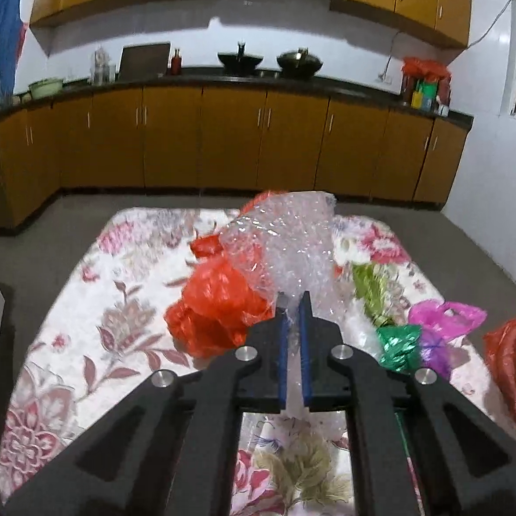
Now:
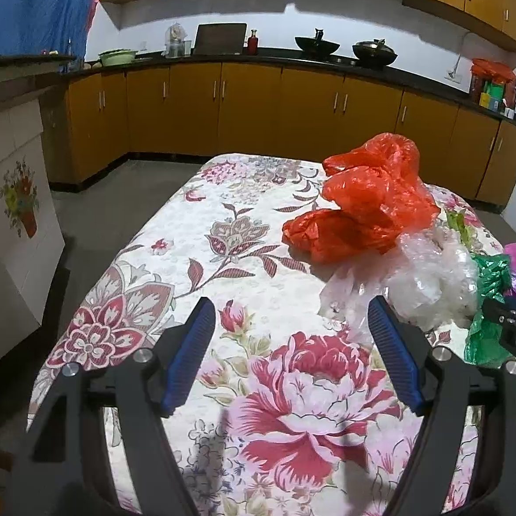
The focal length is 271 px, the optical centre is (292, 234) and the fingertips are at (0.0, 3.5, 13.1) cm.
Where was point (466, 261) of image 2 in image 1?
[367, 343]
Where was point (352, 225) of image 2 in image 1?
[220, 324]
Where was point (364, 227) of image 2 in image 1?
[228, 331]
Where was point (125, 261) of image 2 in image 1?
[33, 362]
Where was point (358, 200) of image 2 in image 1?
[215, 310]
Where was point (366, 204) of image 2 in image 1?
[224, 314]
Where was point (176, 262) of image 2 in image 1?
[73, 361]
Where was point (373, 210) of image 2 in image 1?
[233, 319]
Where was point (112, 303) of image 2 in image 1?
[30, 407]
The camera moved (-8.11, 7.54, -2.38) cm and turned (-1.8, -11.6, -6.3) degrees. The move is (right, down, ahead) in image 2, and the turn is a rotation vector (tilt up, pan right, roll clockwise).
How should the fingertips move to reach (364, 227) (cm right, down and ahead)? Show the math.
Same point in image 1: (228, 331)
Lens distortion: small
With the camera's turn undone = (228, 331) rotated by (1.8, 11.6, 6.3) degrees = (275, 314)
Parallax in x = 275 - 364 = -89 px
Pixels from centre = 275 - 292 = -17 px
Depth = (focal length * move right - pixels from centre * move ahead) / parallax = (271 * (-8.11) - (-17) * (-2.38)) / (-89) = (-2197.81 - 40.46) / (-89) = -2238.27 / (-89) = 25.1 cm
Right of the camera = (x - centre x) * depth / focal length = (364 - 292) * 25.1 / 271 = 6.7 cm
Down from the camera = (y - centre y) * depth / focal length = (227 - 234) * 25.1 / 271 = -0.6 cm
From the fingertips = (right, down, depth) - fingertips = (6.7, -0.6, 25.1) - (0.0, 3.5, 13.1) = (6.7, -4.1, 12.0) cm
Between the fingers? no
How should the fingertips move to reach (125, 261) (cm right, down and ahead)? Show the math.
Same point in image 1: (33, 362)
Lens distortion: too large to triangulate
Depth by eye ~ 24.6 cm
Right of the camera ~ -17.7 cm
Down from the camera ~ 2.9 cm
From the fingertips = (right, down, depth) - fingertips = (-17.7, 2.9, 24.6) - (0.0, 3.5, 13.1) = (-17.7, -0.6, 11.5) cm
Between the fingers? no
